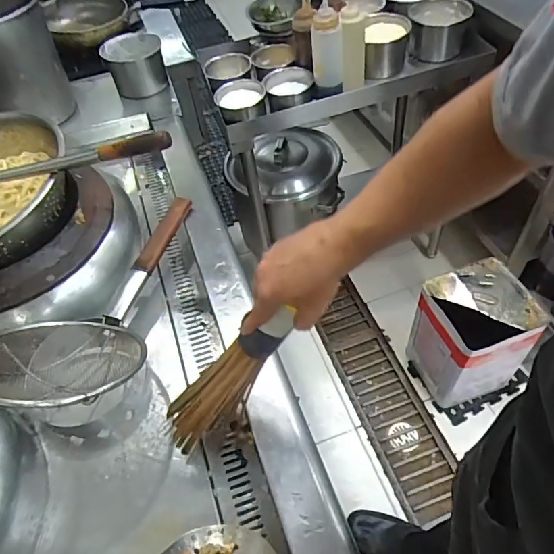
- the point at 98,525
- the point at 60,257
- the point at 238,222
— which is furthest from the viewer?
the point at 238,222

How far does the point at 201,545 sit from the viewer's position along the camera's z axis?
0.549m

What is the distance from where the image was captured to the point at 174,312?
2.720 ft

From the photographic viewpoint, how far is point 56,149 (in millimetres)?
842

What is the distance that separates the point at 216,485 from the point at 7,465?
27.3 cm

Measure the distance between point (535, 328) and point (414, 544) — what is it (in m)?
0.611

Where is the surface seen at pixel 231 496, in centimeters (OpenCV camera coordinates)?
(-6.3, 30.2, 62.7)

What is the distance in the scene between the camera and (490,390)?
1.383m

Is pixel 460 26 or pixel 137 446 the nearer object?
pixel 137 446

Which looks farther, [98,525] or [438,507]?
[438,507]

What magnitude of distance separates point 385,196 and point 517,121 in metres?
0.126

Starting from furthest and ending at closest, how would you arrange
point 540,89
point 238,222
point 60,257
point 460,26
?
point 238,222 > point 460,26 > point 60,257 > point 540,89

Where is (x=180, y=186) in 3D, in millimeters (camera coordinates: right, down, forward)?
(-210, -197, 994)

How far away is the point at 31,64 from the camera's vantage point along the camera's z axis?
99.2cm

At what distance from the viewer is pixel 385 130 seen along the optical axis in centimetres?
197.6

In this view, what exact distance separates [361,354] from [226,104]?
91.5 cm

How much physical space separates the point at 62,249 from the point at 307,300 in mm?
507

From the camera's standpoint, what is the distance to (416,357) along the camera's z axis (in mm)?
1465

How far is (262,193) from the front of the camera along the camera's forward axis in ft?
4.342

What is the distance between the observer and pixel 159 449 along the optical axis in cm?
67.2

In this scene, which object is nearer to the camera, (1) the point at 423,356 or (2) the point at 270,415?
(2) the point at 270,415

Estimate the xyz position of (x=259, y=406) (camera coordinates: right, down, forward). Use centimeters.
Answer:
(-2.5, 18.9, 66.5)

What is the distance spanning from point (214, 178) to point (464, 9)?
1.173 metres
